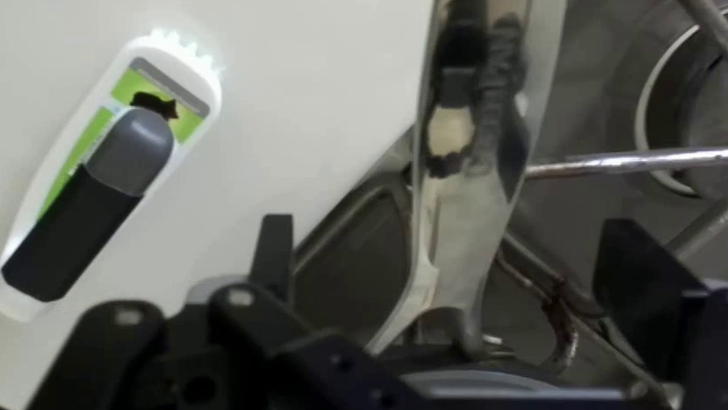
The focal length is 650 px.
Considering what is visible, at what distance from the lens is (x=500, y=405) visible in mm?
97

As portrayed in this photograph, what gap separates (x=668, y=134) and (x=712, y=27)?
0.07m

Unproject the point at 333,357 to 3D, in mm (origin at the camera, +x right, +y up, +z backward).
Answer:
(-5, -22, -96)

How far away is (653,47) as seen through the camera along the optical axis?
26.9 centimetres

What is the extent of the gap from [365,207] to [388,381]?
189 mm

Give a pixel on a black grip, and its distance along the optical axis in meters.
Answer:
(87, 212), 0.190 meters

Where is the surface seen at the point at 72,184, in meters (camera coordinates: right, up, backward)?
(-0.085, 0.006, -0.187)

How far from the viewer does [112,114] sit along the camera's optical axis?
209mm

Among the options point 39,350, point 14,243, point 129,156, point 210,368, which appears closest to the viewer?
point 210,368

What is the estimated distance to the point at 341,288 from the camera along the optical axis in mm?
296

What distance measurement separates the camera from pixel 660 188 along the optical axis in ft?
1.02

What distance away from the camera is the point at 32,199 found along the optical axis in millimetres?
219

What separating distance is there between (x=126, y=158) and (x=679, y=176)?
0.782ft

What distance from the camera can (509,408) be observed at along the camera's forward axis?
0.10 metres

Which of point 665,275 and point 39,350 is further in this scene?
point 39,350

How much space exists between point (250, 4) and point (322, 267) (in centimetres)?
11.8

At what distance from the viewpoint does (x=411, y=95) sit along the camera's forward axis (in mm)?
257

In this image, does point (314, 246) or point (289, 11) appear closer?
point (289, 11)
